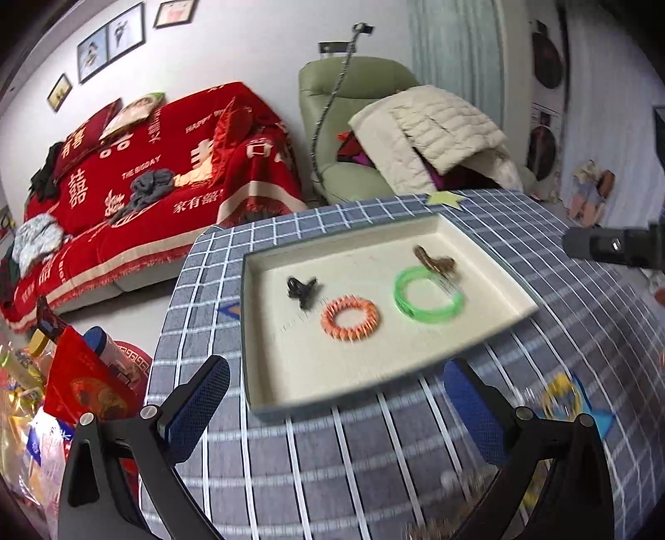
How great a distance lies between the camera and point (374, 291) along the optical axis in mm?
287

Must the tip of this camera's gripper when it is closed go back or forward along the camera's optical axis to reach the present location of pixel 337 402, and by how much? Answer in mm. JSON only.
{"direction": "forward", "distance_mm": 54}

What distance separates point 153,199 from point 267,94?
958mm

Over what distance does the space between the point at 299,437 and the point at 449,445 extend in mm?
119

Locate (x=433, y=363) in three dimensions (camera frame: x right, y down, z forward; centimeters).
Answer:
(7.6, 6.1, 18.2)

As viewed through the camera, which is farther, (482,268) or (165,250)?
(165,250)

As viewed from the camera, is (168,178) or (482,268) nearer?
(482,268)

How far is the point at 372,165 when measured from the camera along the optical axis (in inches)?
31.65

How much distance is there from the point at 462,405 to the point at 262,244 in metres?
0.368

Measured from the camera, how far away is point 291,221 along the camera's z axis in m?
0.436

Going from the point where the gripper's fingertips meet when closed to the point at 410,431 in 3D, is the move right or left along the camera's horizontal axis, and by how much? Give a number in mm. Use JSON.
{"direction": "right", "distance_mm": 59}

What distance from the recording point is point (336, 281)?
0.306 meters

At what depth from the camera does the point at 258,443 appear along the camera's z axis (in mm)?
171

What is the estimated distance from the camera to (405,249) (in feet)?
1.125

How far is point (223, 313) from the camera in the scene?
0.931 ft

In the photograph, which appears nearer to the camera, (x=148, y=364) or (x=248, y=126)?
(x=148, y=364)

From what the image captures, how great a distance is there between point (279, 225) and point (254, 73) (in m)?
1.501

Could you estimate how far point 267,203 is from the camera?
87.3 cm

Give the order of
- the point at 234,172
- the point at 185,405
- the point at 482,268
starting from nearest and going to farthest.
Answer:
the point at 185,405 < the point at 482,268 < the point at 234,172

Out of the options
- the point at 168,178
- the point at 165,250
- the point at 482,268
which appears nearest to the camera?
the point at 482,268

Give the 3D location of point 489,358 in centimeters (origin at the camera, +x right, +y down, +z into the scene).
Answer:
(14.8, 7.1, 20.7)

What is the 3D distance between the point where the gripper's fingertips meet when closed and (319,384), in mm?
95

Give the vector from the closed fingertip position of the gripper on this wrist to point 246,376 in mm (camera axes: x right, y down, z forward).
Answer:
(-70, 38, 56)

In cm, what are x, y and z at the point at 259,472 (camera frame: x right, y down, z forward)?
(-5.9, 14.6, 15.2)

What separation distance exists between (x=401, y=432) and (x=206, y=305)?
264 millimetres

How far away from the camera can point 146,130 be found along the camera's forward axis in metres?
1.030

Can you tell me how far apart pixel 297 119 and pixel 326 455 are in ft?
5.609
